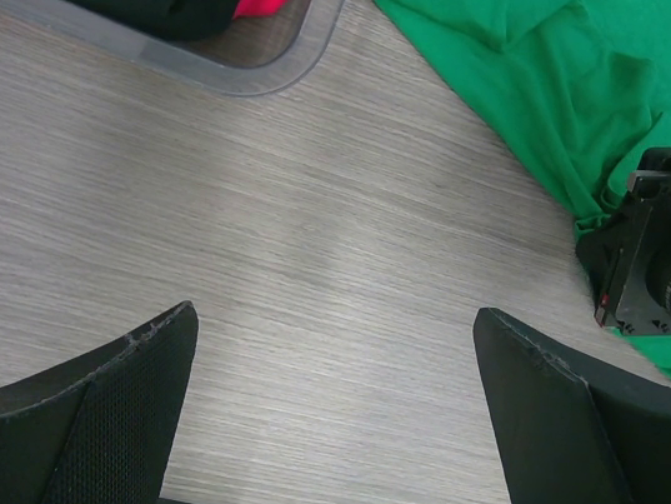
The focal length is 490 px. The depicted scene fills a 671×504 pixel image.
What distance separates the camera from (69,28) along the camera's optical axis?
0.684 feet

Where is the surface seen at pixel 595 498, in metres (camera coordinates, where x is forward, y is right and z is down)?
(0.079, 0.043, 0.041)

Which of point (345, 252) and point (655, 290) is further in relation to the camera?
point (345, 252)

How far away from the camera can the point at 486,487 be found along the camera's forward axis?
0.351 meters

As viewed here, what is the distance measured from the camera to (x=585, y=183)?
0.335m

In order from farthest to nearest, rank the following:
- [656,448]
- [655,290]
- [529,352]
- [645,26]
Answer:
[645,26], [655,290], [529,352], [656,448]

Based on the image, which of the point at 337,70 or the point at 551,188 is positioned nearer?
the point at 337,70

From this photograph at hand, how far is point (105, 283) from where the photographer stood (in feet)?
0.979

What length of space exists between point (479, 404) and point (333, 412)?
0.106m

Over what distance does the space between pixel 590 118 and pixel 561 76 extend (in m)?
0.037

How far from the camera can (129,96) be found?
0.293m

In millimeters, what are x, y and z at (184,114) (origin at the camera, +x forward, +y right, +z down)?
(299, -91, -83)

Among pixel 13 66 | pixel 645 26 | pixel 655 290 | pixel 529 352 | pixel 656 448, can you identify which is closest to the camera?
pixel 656 448

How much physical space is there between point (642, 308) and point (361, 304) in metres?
0.163

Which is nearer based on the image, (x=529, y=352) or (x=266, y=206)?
(x=529, y=352)

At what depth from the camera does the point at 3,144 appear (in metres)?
0.284

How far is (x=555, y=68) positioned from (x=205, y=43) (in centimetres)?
22.9

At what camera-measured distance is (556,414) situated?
92 millimetres

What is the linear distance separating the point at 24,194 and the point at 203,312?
0.122 meters

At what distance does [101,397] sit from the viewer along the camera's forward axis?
3.54 inches

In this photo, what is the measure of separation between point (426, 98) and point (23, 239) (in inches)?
10.34

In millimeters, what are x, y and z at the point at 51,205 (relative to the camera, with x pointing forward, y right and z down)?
(290, -166, -27)

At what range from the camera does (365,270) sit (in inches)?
12.78
